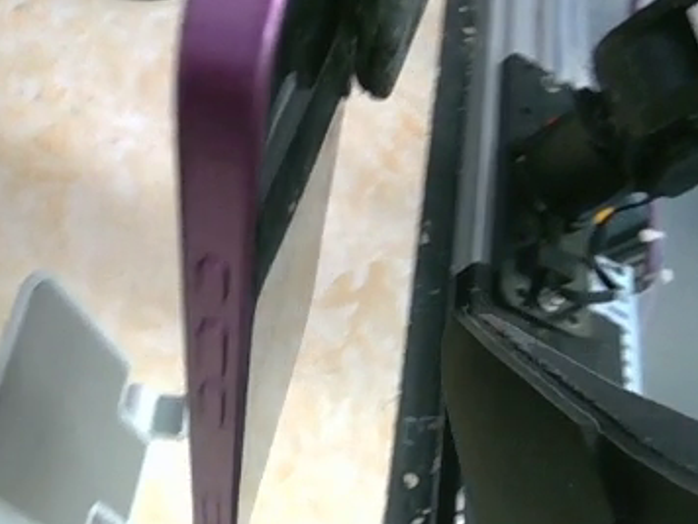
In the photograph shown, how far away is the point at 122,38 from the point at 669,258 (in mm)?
408

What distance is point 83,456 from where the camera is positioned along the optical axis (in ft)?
0.813

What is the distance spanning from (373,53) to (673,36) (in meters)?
0.398

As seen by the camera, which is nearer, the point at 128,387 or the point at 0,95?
the point at 128,387

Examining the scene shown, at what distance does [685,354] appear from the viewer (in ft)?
1.942

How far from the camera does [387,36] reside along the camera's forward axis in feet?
0.324

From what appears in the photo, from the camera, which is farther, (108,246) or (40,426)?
(108,246)

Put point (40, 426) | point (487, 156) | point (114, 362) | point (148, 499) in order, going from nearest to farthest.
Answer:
point (40, 426) → point (114, 362) → point (148, 499) → point (487, 156)

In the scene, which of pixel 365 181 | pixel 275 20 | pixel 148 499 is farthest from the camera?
pixel 365 181

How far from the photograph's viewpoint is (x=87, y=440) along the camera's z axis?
0.824 feet

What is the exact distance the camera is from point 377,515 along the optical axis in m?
0.405

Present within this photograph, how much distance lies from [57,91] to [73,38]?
0.035 metres

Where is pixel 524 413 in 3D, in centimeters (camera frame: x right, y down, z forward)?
(2.3, 2.0, 12.2)

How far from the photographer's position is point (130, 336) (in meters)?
0.363

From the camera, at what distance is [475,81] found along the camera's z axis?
0.598 metres

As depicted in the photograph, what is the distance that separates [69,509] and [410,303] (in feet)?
0.914

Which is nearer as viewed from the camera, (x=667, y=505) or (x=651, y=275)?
(x=667, y=505)

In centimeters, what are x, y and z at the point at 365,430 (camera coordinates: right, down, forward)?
(0.6, 8.1, 42.0)

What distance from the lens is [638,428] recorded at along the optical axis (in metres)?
0.102

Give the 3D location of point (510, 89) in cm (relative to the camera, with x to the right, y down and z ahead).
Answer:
(10.5, -11.6, 58.8)

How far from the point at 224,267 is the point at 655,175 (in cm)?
43.7

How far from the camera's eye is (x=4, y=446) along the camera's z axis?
0.210 metres

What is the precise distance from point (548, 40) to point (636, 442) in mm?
594
